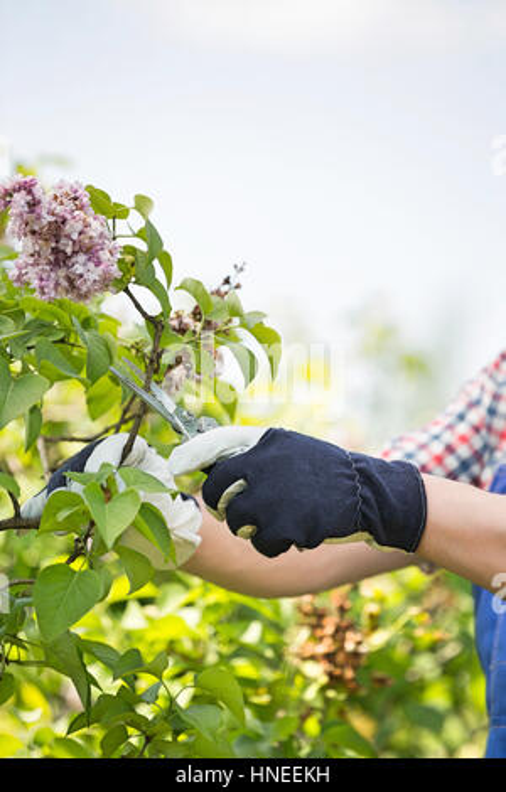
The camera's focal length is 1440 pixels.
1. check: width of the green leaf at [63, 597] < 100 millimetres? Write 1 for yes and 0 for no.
1
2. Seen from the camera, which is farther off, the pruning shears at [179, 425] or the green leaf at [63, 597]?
the pruning shears
